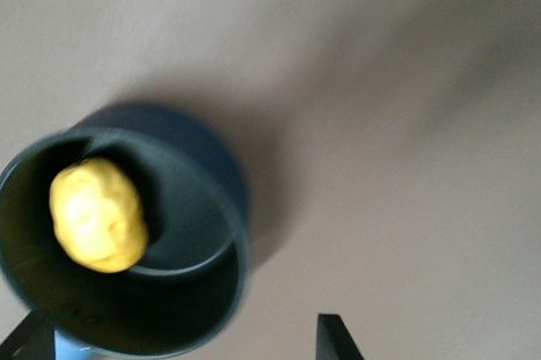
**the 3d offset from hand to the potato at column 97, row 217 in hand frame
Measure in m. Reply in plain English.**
Using the gripper's own axes, the move from the fingertips to the potato at column 97, row 217 is 0.068 metres left, 0.006 metres up and 0.134 metres forward.

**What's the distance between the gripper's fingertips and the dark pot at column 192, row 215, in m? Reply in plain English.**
The dark pot at column 192, row 215 is located 0.193 metres from the end effector's fingertips.

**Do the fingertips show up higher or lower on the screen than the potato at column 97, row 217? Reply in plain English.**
In the photo, the fingertips appear lower than the potato at column 97, row 217.

